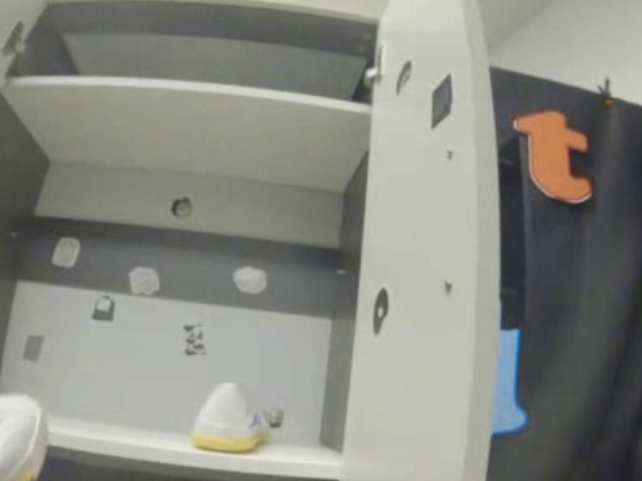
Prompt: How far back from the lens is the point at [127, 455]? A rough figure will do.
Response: 43 cm.

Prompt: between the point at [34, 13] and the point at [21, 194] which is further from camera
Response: The point at [21, 194].

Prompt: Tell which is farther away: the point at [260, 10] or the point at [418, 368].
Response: The point at [260, 10].

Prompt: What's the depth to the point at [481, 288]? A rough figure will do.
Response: 26 cm.

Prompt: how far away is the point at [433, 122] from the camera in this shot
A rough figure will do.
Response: 38 cm.

